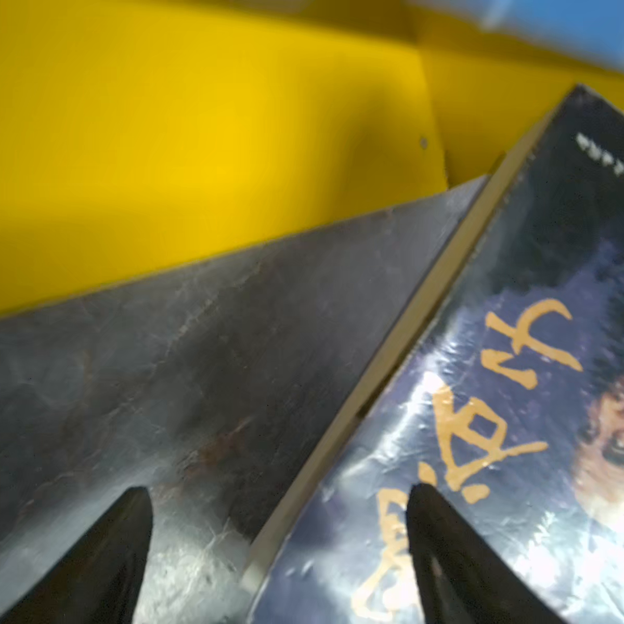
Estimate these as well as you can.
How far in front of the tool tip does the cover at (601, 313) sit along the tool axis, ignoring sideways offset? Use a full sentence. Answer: To be level with the cover at (601, 313), the gripper must still advance 4.5 centimetres.
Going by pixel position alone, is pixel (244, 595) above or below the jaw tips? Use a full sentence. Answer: Pixel (244, 595) appears below the jaw tips in the image.
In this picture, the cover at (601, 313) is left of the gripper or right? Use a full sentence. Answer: With respect to the fingers, the cover at (601, 313) is located on the right.
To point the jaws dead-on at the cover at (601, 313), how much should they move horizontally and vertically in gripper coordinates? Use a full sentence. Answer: To line the gripper up with the cover at (601, 313) in its own frame, it should move 11.5 centimetres right and 3.2 centimetres up.
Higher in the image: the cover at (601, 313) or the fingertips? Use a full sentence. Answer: In the image, the cover at (601, 313) appears higher than the fingertips.
